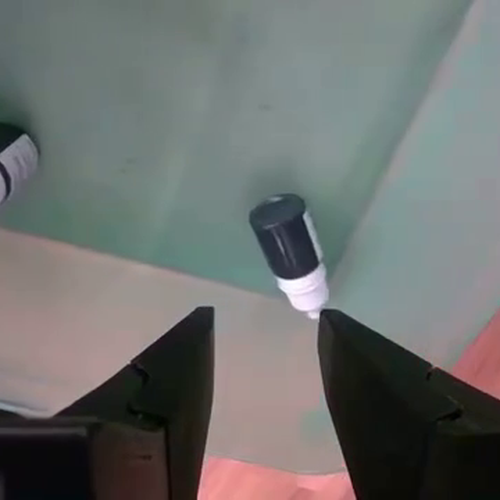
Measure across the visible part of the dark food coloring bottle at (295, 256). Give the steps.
True span ≈ 1.8 cm
Edge pixels: (270, 268), (320, 246)
Span in pixels = √((320 − 270)² + (268 − 246)²) = 55 px
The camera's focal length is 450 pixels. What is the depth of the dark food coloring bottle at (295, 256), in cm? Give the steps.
Depth = focal length × true span / span in pixels = 450 × 1.8 / 55 = 14.7 cm
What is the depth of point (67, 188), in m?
0.158
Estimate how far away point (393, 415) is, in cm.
6.9
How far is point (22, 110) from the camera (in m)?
0.143
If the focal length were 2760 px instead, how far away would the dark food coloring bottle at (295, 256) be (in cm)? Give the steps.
Depth = focal length × true span / span in pixels = 2760 × 1.8 / 55 = 90.3 cm
